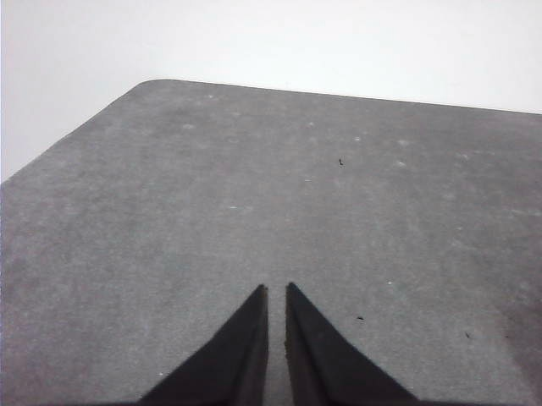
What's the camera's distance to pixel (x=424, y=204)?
40.8 centimeters
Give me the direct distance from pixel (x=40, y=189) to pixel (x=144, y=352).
23.5 centimeters
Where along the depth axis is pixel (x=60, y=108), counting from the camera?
74.0 centimeters
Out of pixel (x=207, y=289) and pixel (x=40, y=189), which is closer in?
pixel (x=207, y=289)
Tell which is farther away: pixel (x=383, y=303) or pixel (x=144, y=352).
pixel (x=383, y=303)
